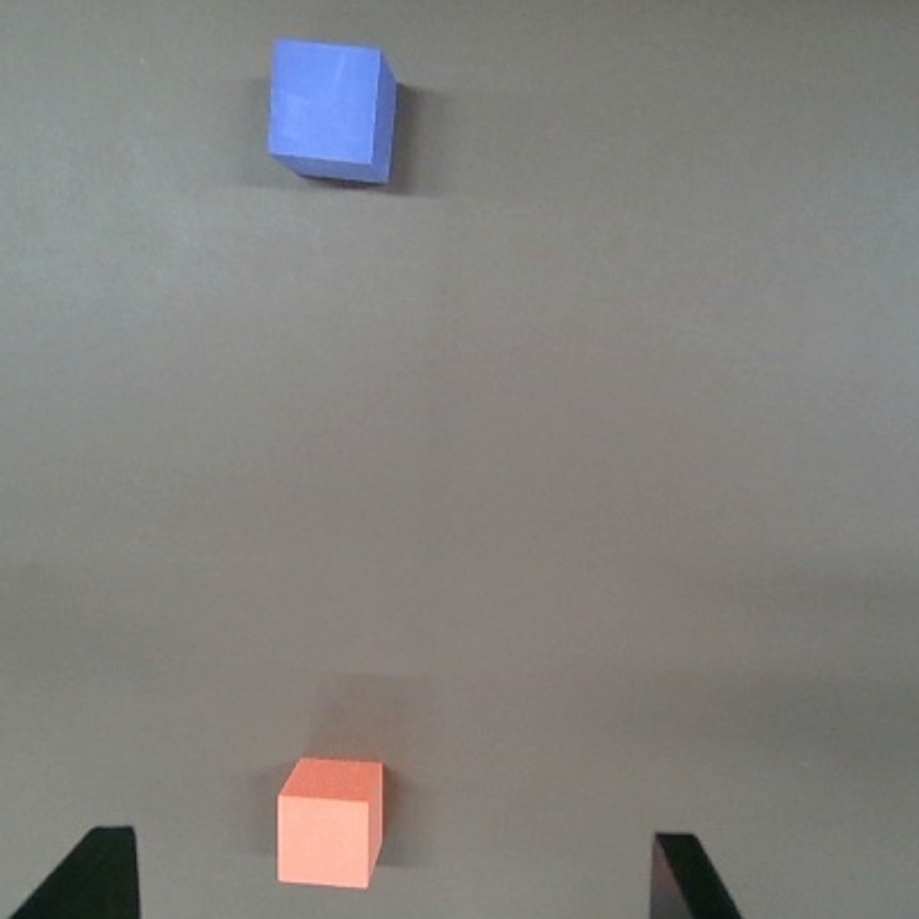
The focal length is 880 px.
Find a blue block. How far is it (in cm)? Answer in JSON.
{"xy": [330, 110], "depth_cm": 48.4}
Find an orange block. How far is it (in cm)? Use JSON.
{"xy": [330, 799], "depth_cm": 57.8}
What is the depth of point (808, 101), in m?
0.52
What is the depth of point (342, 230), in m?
0.56
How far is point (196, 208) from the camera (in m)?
0.56
